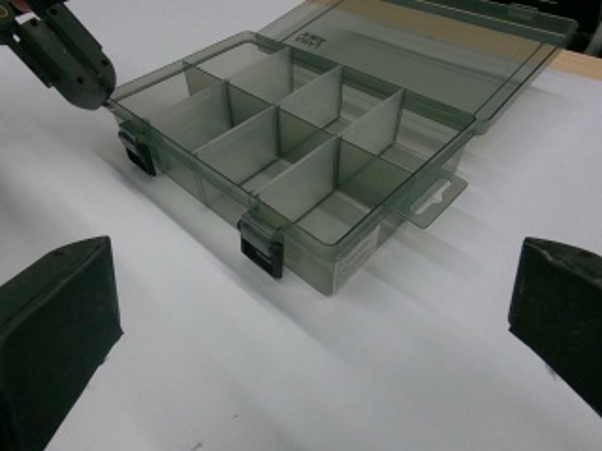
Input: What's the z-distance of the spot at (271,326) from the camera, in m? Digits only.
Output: 0.194
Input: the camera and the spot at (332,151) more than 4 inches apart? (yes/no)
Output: Yes
